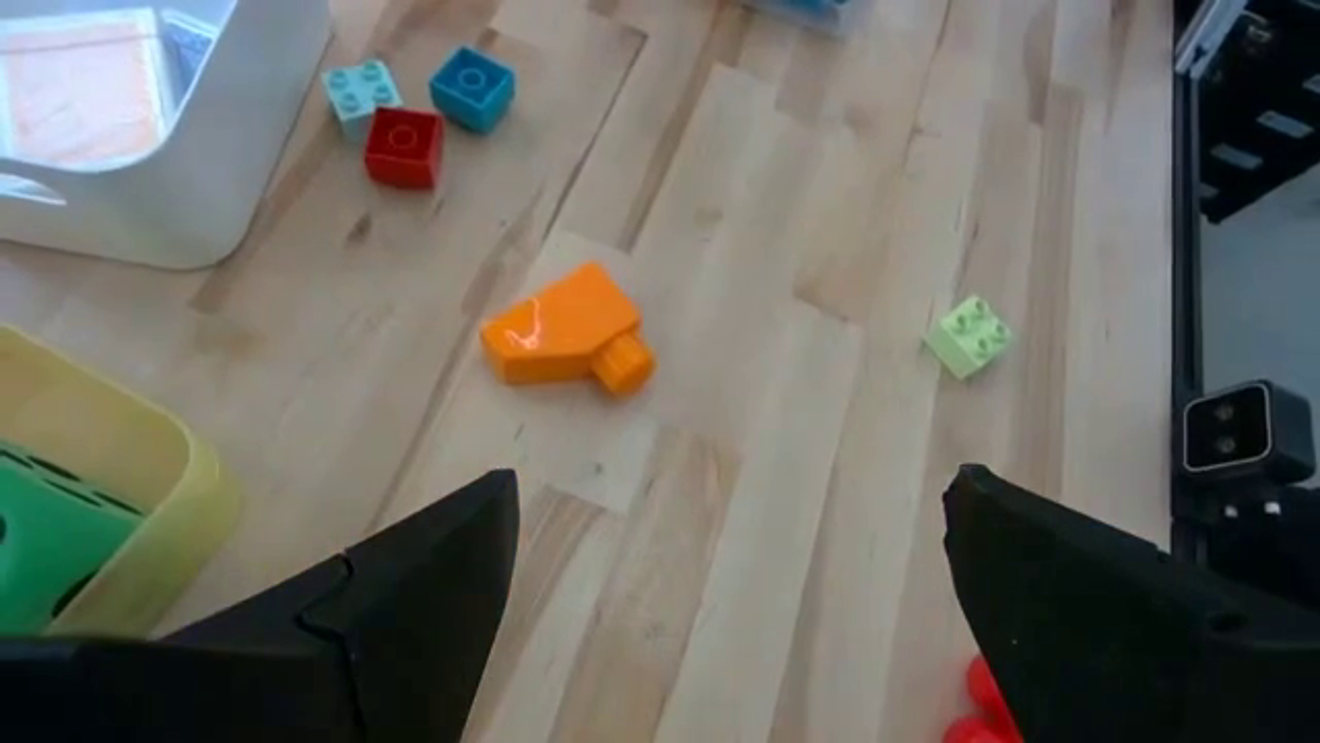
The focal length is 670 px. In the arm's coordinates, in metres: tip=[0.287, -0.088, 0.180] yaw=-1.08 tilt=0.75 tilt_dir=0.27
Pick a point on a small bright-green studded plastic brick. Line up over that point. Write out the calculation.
Small bright-green studded plastic brick: pixel (970, 337)
Where the gripper would land: (602, 587)
Gap right in the picture ≈ 0.186 m
Gap up in the picture ≈ 0.125 m
Picture right, in the arm's axes = (cos(yaw), sin(yaw)) = (cos(-1.08), sin(-1.08)) = (0.471, -0.882)
Picture up, in the arm's axes = (-sin(yaw), cos(yaw)) = (0.882, 0.471)
Move = gap right × picture right + gap up × picture up = 0.186 × (0.471, -0.882) + 0.125 × (0.882, 0.471) = (0.198, -0.105) m
Target = tip + move = (0.287, -0.088) + (0.198, -0.105) = (0.485, -0.193) m
Distance to move = √(0.198² + (-0.105)²) = 0.224 m
Lined up before moving (within 0.02 m)? 0.224 ≥ 0.02, so no
